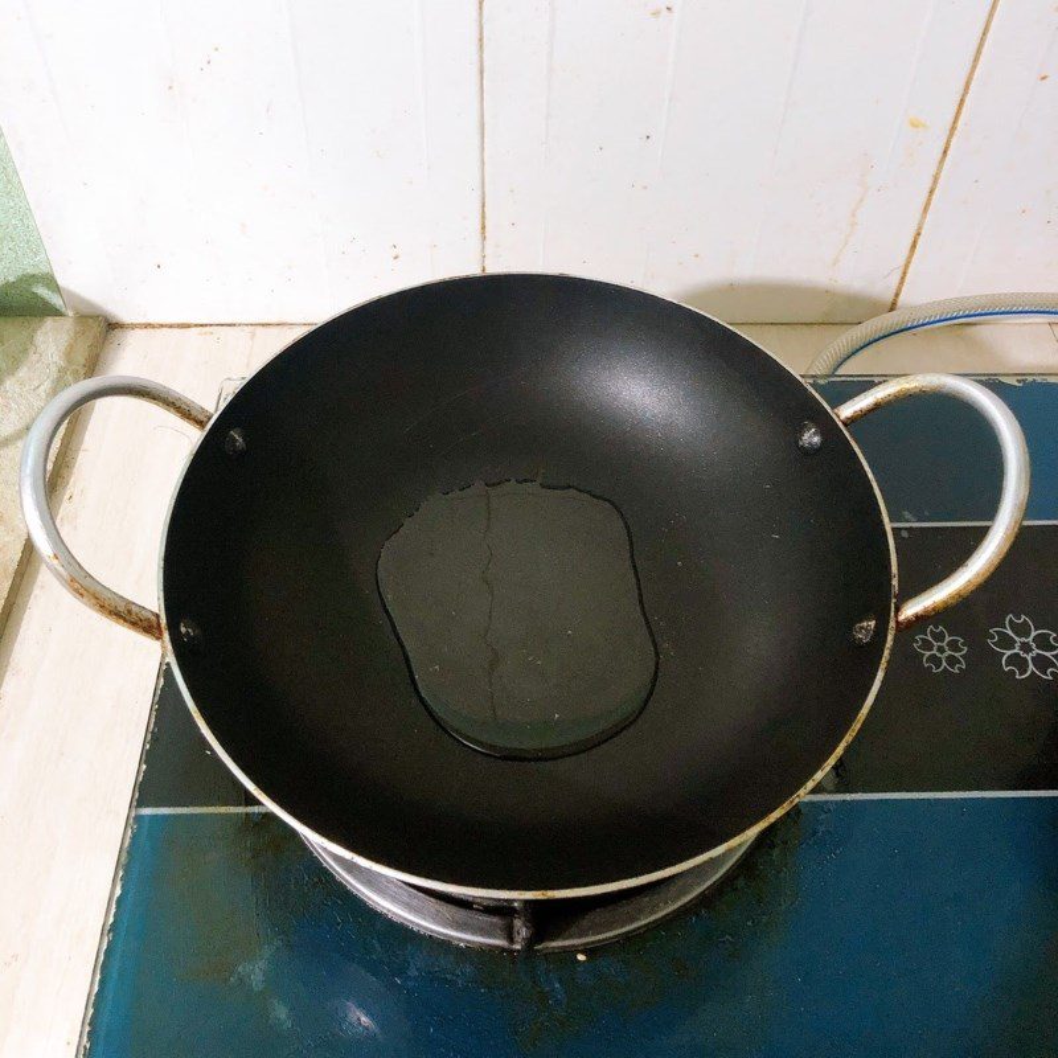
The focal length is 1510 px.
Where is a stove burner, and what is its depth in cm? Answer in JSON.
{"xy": [528, 914], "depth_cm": 65.4}
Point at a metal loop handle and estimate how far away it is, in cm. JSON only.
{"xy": [42, 509], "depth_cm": 62.5}
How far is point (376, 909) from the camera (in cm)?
68.1
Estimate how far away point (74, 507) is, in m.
0.89
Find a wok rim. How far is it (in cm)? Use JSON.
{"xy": [570, 890], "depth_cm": 59.3}
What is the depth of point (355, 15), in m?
0.81
